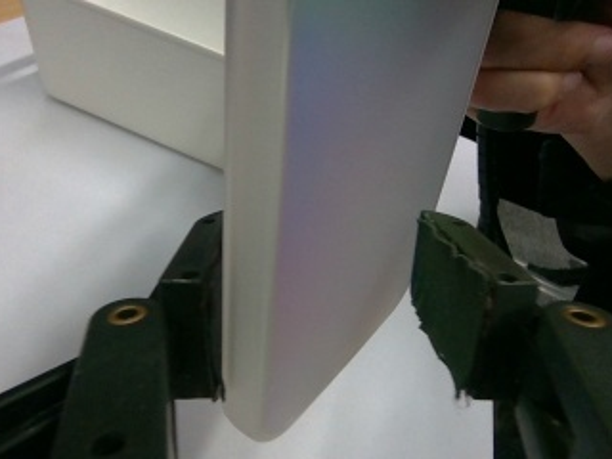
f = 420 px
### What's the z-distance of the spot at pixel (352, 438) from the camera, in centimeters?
The depth is 21.1 centimeters.

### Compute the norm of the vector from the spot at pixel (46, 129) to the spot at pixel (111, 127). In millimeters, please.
Best guess: 46 millimeters.

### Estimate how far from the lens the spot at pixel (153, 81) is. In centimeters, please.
Around 28.3 centimeters.

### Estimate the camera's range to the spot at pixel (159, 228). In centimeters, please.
Its depth is about 26.9 centimeters.

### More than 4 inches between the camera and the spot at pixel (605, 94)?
Yes.

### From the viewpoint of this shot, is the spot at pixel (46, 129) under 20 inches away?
Yes.

